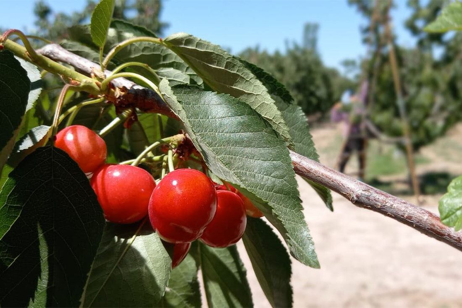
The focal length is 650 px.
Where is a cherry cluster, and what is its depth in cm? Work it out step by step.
Position in the image: (161, 201)
Edge pixels: (54, 143), (243, 232)
Span in the image = √((243 − 54)² + (232 − 143)²) = 209 px
Actual span ≈ 7.3 cm
Distance = focal length × actual span ÷ span in the image = 650 × 7.3 ÷ 209 = 22.7 cm
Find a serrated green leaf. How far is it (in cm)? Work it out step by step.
Position in the image: (245, 158)
Edge pixels: (165, 79), (318, 265)
Span in the image = √((318 − 165)² + (265 − 79)²) = 241 px
Actual span ≈ 7.9 cm
Distance = focal length × actual span ÷ span in the image = 650 × 7.9 ÷ 241 = 21.3 cm
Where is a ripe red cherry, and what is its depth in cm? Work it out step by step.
Position in the image: (183, 206)
Edge pixels: (165, 241), (198, 170)
Span in the image = √((198 − 165)² + (241 − 170)²) = 78 px
Actual span ≈ 2.6 cm
Distance = focal length × actual span ÷ span in the image = 650 × 2.6 ÷ 78 = 21.7 cm
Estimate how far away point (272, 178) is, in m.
0.211
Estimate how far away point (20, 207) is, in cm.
21.3
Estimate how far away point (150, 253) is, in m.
0.233
